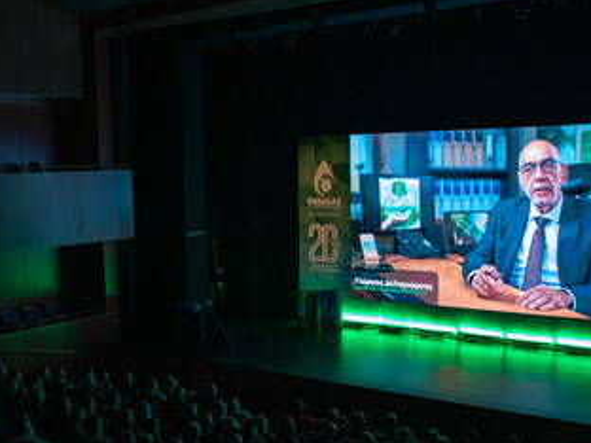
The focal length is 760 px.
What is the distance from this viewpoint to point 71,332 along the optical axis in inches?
448

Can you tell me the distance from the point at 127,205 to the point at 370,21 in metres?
4.72

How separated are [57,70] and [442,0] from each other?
5.77m

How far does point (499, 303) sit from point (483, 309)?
240 millimetres

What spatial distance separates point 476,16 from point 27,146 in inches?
277

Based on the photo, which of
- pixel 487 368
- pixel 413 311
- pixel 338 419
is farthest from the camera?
pixel 413 311

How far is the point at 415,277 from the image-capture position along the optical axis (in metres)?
11.9

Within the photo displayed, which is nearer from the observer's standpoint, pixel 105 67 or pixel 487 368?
pixel 487 368

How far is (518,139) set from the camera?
10993mm

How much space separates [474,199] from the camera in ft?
37.3

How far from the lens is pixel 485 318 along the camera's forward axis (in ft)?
38.2

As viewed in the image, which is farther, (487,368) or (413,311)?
(413,311)

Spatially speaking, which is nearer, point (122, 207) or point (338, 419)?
point (338, 419)

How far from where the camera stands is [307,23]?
11.1m

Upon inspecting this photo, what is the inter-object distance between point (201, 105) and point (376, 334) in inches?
185

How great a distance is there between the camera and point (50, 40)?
37.7ft

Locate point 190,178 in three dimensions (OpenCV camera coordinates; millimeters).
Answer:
(-1711, -686, 12313)

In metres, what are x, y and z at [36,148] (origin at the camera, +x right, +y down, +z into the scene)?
(-4.20, -1.19, 12.13)

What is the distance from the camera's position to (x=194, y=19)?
1129cm

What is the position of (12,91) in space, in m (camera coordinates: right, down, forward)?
(-4.19, -1.92, 11.08)

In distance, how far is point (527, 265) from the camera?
11.0 metres

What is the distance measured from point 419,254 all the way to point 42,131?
634cm

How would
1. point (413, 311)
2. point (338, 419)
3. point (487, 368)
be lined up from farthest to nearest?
point (413, 311), point (487, 368), point (338, 419)
